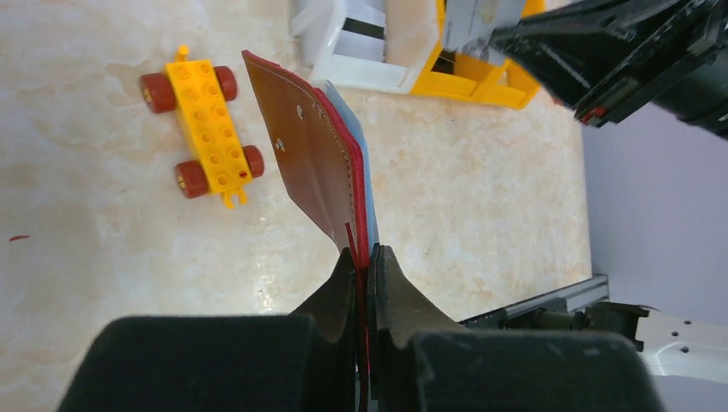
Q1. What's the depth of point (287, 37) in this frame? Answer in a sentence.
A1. Point (287, 37) appears at a camera distance of 343 mm.

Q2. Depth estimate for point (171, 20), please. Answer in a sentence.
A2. The photo places point (171, 20) at a depth of 282 mm.

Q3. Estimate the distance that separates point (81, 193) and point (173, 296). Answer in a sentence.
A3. Measured point to point, point (81, 193) and point (173, 296) are 93 mm apart.

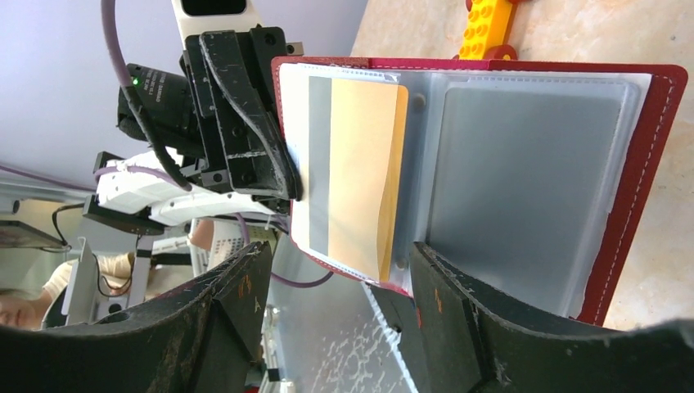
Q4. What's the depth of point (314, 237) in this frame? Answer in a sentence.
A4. Point (314, 237) appears at a camera distance of 176 mm.

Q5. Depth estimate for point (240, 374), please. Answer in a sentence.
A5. The photo places point (240, 374) at a depth of 108 mm.

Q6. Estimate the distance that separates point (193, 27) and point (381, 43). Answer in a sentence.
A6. Measured point to point, point (193, 27) and point (381, 43) are 382 mm apart.

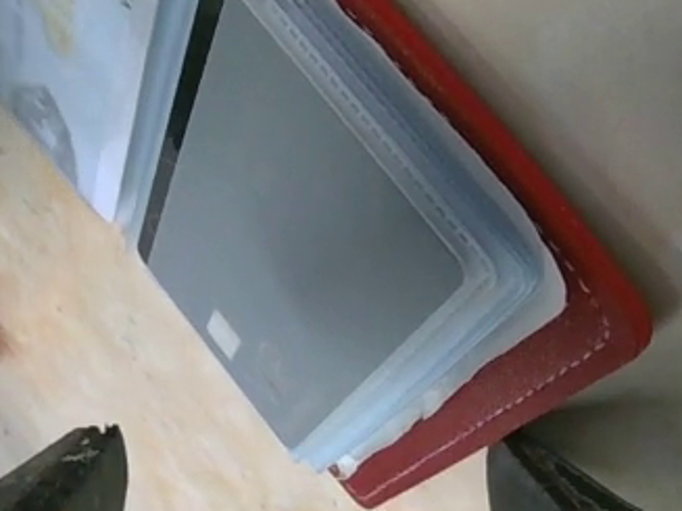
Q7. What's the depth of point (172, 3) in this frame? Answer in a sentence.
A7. Point (172, 3) appears at a camera distance of 137 mm.

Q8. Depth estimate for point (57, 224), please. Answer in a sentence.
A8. The photo places point (57, 224) at a depth of 250 mm.

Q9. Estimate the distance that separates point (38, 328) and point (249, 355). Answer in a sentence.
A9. Measured point to point, point (38, 328) and point (249, 355) are 172 mm apart.

